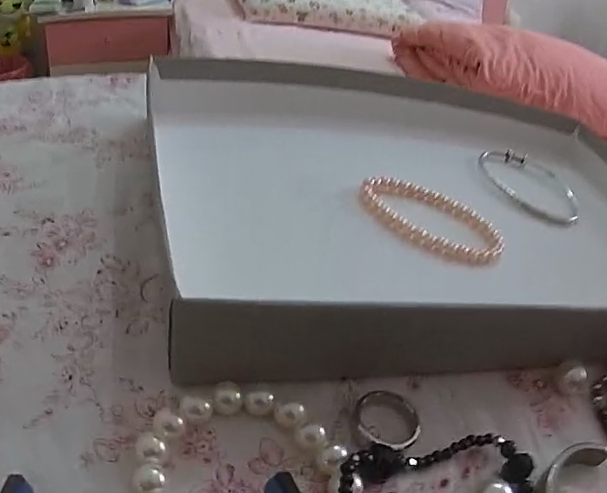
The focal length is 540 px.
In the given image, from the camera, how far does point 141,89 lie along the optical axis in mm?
333

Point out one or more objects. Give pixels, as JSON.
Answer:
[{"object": "silver ring", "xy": [389, 416]}]

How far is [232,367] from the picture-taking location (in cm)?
15.0

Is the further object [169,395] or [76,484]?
[169,395]

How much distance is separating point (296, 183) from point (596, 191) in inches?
9.63

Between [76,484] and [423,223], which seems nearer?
[76,484]

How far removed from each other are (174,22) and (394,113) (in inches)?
64.18

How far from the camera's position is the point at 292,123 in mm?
311

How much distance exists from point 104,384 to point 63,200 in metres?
0.11

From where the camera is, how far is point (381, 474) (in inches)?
5.46

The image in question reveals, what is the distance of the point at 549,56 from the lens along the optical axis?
3.964 feet

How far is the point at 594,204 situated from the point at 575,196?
0.65 inches

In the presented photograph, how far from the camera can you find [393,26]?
1754 mm

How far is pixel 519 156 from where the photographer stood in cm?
34.2

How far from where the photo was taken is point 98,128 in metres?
0.28

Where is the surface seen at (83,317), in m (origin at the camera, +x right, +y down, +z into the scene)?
(-0.073, 0.023, 0.166)

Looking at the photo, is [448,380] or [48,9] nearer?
[448,380]

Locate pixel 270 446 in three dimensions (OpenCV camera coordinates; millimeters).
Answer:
(-8, 55, 142)
